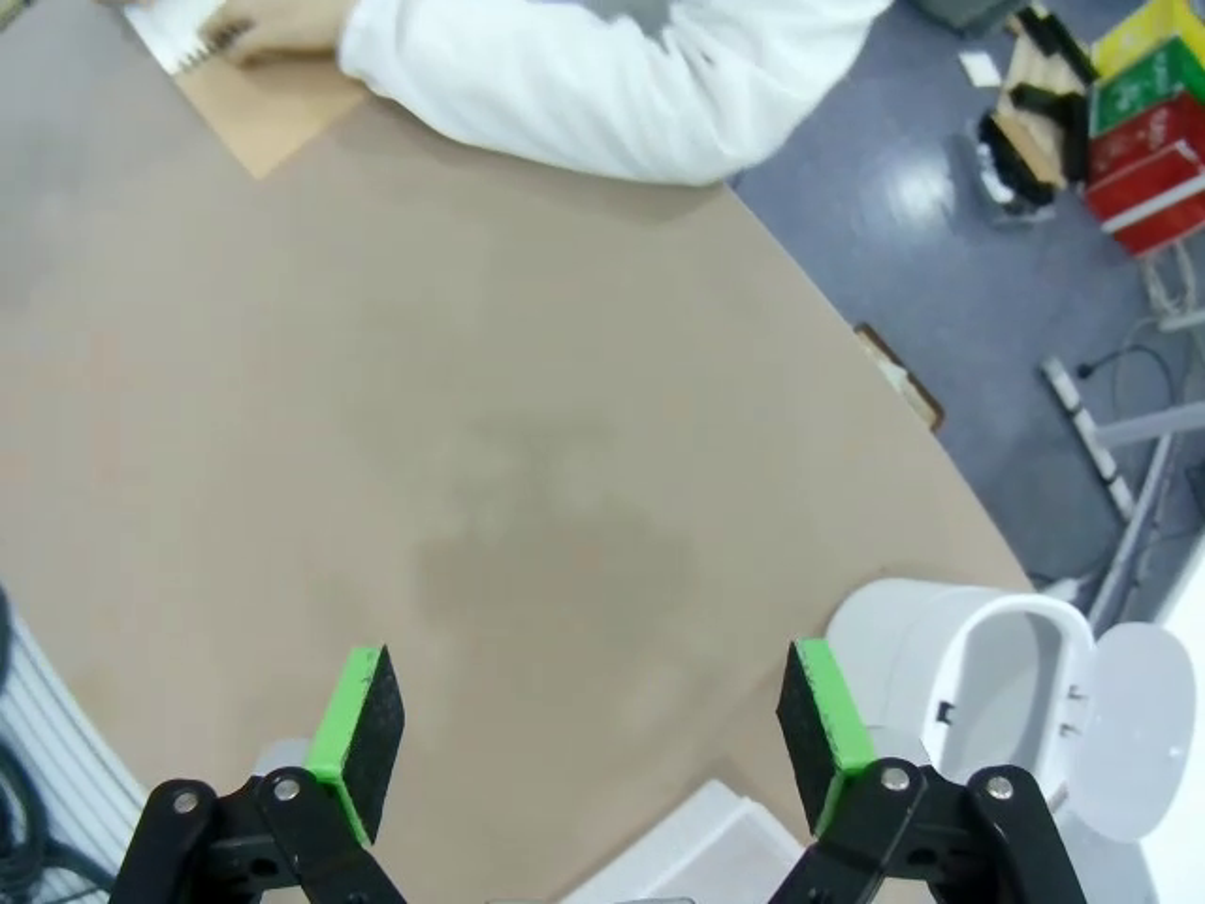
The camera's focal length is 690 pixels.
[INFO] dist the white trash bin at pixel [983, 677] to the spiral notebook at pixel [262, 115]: 65 cm.
